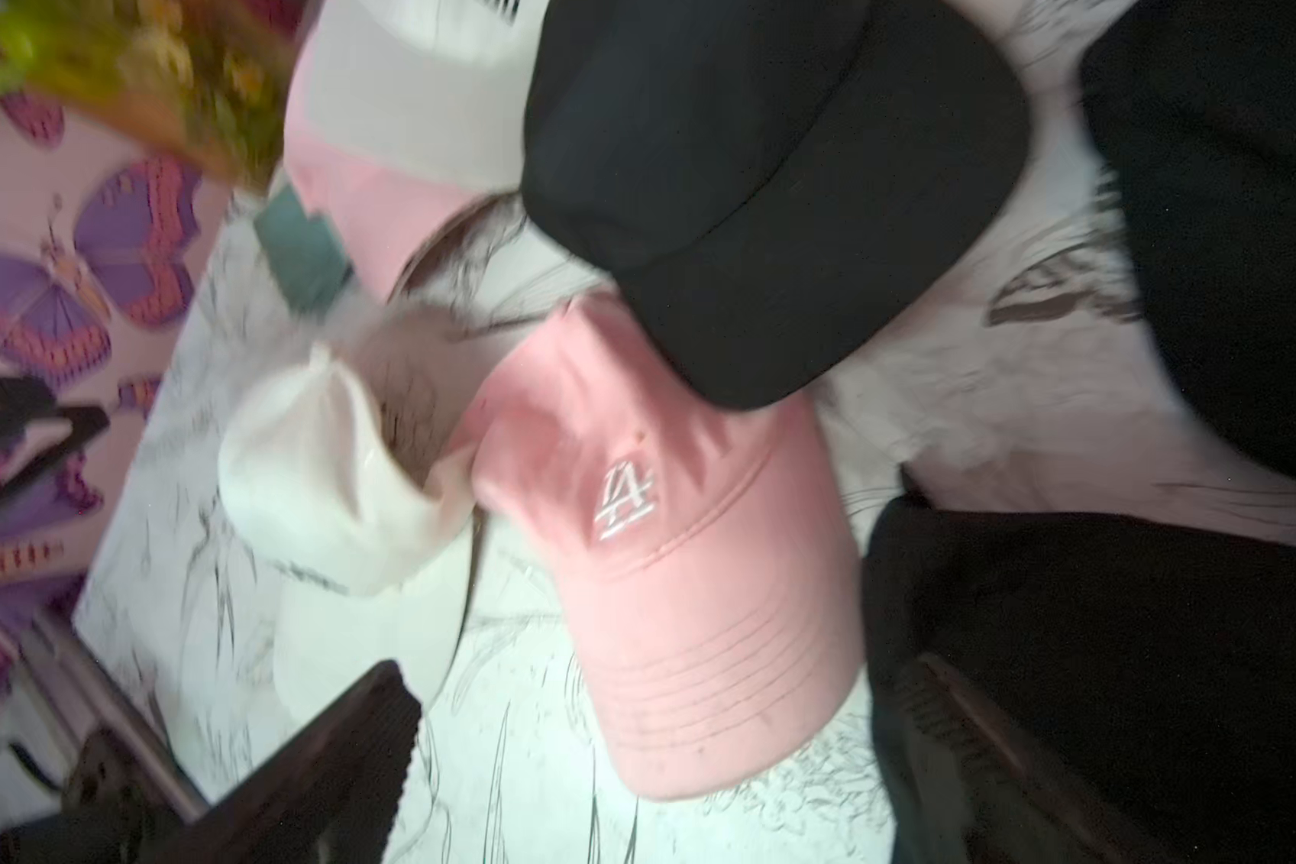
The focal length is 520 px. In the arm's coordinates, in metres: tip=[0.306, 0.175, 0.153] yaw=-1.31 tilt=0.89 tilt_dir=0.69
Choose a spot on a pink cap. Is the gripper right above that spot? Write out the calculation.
Pink cap: at (675, 503)
Where the gripper would land: (794, 640)
Error right in the image ≈ -0.039 m
Error up in the image ≈ 0.045 m
Image right, in the arm's axes = (cos(yaw), sin(yaw)) = (cos(-1.31), sin(-1.31)) = (0.258, -0.966)
Image up, in the arm's axes = (-sin(yaw), cos(yaw)) = (0.966, 0.258)
Move = error right × image right + error up × image up = -0.039 × (0.258, -0.966) + 0.045 × (0.966, 0.258) = (0.033, 0.049) m
Target = tip + move = (0.306, 0.175) + (0.033, 0.049) = (0.339, 0.224) m
Distance to move = √(0.033² + 0.049²) = 0.059 m
Lined up (within 0.02 m)? 0.059 ≥ 0.02, so no
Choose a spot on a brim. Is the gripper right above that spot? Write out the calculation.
Brim: at (893, 184)
Where the gripper would land: (794, 640)
Error right in the image ≈ 0.054 m
Error up in the image ≈ 0.151 m
Image right, in the arm's axes = (cos(yaw), sin(yaw)) = (cos(-1.31), sin(-1.31)) = (0.258, -0.966)
Image up, in the arm's axes = (-sin(yaw), cos(yaw)) = (0.966, 0.258)
Move = error right × image right + error up × image up = 0.054 × (0.258, -0.966) + 0.151 × (0.966, 0.258) = (0.160, -0.013) m
Target = tip + move = (0.306, 0.175) + (0.160, -0.013) = (0.466, 0.162) m
Distance to move = √(0.160² + (-0.013)²) = 0.161 m
Lined up (within 0.02 m)? 0.161 ≥ 0.02, so no
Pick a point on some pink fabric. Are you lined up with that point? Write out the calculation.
Pink fabric: at (389, 212)
Where the gripper would land: (794, 640)
Error right in the image ≈ -0.239 m
Error up in the image ≈ 0.232 m
Image right, in the arm's axes = (cos(yaw), sin(yaw)) = (cos(-1.31), sin(-1.31)) = (0.258, -0.966)
Image up, in the arm's axes = (-sin(yaw), cos(yaw)) = (0.966, 0.258)
Move = error right × image right + error up × image up = -0.239 × (0.258, -0.966) + 0.232 × (0.966, 0.258) = (0.162, 0.291) m
Target = tip + move = (0.306, 0.175) + (0.162, 0.291) = (0.468, 0.466) m
Distance to move = √(0.162² + 0.291²) = 0.333 m
Lined up (within 0.02 m)? 0.333 ≥ 0.02, so no
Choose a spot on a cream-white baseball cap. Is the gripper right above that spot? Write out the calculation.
Cream-white baseball cap: at (425, 37)
Where the gripper would land: (794, 640)
Error right in the image ≈ -0.183 m
Error up in the image ≈ 0.308 m
Image right, in the arm's axes = (cos(yaw), sin(yaw)) = (cos(-1.31), sin(-1.31)) = (0.258, -0.966)
Image up, in the arm's axes = (-sin(yaw), cos(yaw)) = (0.966, 0.258)
Move = error right × image right + error up × image up = -0.183 × (0.258, -0.966) + 0.308 × (0.966, 0.258) = (0.250, 0.256) m
Target = tip + move = (0.306, 0.175) + (0.250, 0.256) = (0.556, 0.431) m
Distance to move = √(0.250² + 0.256²) = 0.358 m
Lined up (within 0.02 m)? 0.358 ≥ 0.02, so no
